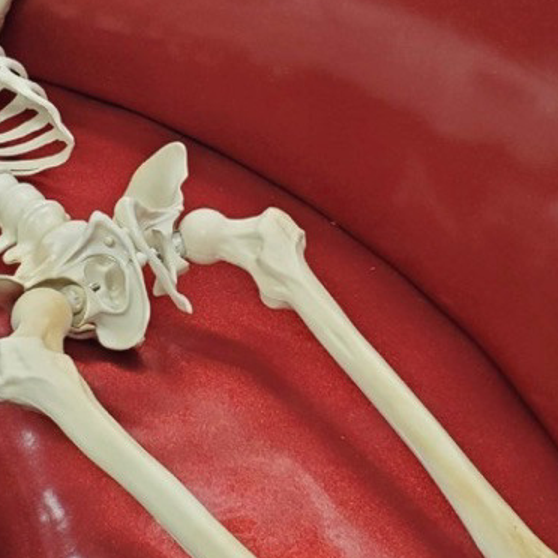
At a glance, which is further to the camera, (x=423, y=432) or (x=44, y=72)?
(x=44, y=72)

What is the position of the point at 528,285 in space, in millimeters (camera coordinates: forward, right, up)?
(1083, 204, -4)

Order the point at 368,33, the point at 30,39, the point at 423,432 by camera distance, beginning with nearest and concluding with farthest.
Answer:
the point at 423,432
the point at 368,33
the point at 30,39

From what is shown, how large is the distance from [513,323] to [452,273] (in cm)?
8

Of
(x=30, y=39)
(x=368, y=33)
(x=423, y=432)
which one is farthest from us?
(x=30, y=39)

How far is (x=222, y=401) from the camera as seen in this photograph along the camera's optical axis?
3.63ft

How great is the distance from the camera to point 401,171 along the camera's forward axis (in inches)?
46.9

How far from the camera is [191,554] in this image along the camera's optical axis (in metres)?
0.92

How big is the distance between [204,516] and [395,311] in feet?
1.18

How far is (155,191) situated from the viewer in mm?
1130

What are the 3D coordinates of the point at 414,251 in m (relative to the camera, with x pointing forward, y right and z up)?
(1.21, 0.12, 0.03)

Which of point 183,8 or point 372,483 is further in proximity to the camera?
point 183,8

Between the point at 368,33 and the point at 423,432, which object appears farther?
the point at 368,33

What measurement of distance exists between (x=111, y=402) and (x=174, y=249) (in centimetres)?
14

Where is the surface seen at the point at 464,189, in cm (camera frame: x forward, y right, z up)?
(113, 16, 8)

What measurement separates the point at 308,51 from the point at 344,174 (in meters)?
0.12

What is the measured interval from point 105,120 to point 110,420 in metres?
0.54

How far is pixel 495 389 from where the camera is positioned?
1152 mm

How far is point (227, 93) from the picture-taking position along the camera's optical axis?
1335 mm

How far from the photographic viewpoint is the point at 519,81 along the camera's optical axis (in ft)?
3.47

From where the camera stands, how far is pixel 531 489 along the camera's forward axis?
1.06 m

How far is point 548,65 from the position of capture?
1034 millimetres

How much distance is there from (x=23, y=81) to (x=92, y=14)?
0.17 metres
